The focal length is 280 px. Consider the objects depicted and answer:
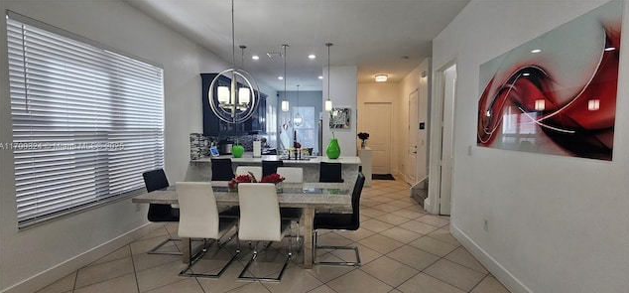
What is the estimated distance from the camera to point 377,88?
8.13 meters

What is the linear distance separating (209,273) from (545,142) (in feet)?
9.69

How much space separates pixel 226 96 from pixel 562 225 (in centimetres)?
289

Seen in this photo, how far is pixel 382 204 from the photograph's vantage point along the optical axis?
510cm

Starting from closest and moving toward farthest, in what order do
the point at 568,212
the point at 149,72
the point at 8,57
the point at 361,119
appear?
the point at 568,212, the point at 8,57, the point at 149,72, the point at 361,119

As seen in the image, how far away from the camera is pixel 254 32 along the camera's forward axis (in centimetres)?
413

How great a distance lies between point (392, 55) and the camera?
5.30 m

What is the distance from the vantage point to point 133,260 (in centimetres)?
287

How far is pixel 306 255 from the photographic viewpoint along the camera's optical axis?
2719 mm

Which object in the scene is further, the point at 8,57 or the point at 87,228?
the point at 87,228

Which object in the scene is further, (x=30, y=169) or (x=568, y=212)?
(x=30, y=169)

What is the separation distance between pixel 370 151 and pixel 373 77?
2150 mm

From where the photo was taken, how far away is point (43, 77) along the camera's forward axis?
7.76ft

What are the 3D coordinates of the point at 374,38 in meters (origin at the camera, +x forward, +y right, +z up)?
(4.34, 0.93, 1.68)

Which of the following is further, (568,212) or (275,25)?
(275,25)

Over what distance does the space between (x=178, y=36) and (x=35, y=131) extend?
247 centimetres

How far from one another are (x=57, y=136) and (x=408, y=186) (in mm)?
6213

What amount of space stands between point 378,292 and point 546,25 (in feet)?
7.77

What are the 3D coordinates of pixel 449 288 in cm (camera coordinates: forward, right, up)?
(238, 115, -121)

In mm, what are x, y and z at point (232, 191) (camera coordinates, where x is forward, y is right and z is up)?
(2831, -830, -453)

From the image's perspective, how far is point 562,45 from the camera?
5.98 ft

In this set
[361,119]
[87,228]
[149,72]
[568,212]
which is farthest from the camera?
[361,119]

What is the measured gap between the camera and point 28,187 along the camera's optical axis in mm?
2274
